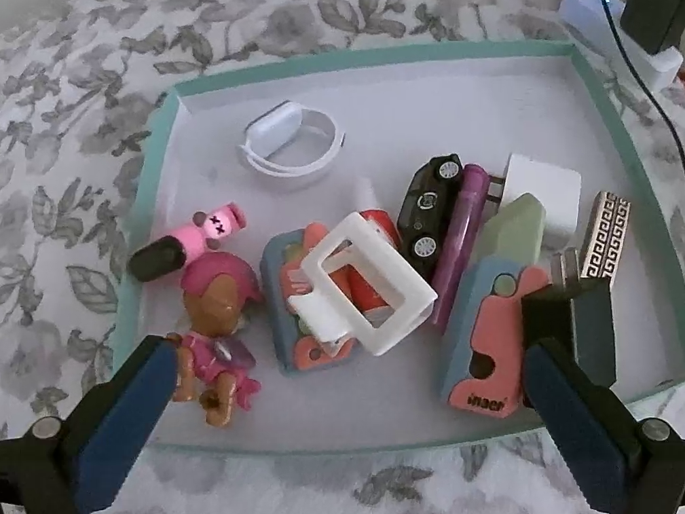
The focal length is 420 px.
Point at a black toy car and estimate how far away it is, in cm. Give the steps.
Pixel: (428, 208)
Opposite edges: (401, 207), (449, 221)
Apparent span = sqrt((449 - 401)^2 + (221 - 207)^2) = 50 px
Physical span ≈ 2.4 cm
Distance from the camera = focal length * physical span / apparent span = 420 * 2.4 / 50 = 20.2 cm
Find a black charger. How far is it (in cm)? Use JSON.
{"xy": [658, 4], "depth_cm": 20.8}
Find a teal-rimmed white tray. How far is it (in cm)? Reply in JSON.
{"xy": [618, 133], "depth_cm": 21.7}
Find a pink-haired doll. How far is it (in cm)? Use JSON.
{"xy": [217, 323], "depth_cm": 18.2}
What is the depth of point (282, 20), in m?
0.33
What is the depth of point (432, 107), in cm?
26.5
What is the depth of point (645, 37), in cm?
23.7
